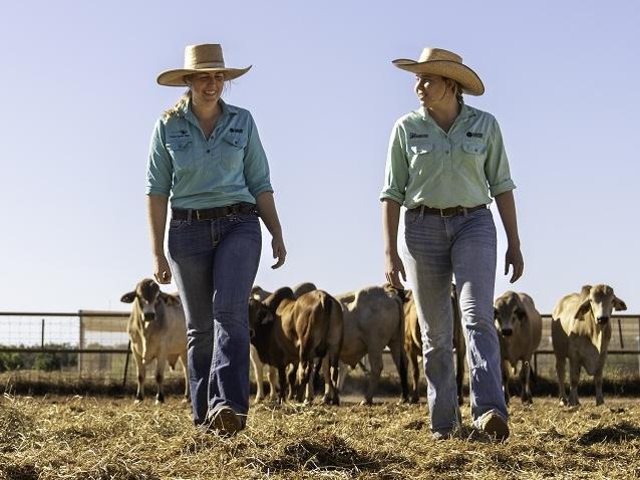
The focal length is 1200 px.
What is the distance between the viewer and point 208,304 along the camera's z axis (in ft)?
24.6

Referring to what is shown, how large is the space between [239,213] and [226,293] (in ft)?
1.78

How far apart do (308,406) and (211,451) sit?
697cm

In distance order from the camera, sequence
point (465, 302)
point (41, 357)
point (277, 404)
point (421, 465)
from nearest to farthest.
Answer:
point (421, 465) < point (465, 302) < point (277, 404) < point (41, 357)

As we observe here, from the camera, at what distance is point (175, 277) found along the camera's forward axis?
24.8 feet

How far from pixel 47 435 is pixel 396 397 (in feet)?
50.2

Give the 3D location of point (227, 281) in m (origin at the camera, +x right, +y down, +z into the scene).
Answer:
(-0.56, 0.25, 7.21)

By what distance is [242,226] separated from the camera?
7.40 metres

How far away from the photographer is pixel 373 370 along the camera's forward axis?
64.8 ft

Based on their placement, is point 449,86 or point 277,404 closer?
point 449,86

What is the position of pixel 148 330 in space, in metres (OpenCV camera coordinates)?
(-2.71, 1.44, 19.08)

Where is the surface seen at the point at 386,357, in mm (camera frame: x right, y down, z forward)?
(1802, 3185, 32531)

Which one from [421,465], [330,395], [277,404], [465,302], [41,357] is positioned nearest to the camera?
[421,465]

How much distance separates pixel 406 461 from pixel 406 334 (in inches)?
498

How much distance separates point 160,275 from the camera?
758cm

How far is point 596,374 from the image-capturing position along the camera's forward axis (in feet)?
59.8

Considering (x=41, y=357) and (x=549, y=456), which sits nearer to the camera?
(x=549, y=456)

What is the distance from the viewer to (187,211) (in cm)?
746

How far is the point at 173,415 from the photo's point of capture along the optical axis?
10.1 m

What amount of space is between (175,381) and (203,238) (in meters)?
15.8

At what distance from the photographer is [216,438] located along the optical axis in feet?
21.8

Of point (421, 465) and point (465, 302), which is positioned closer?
point (421, 465)

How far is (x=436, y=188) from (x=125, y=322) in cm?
2118
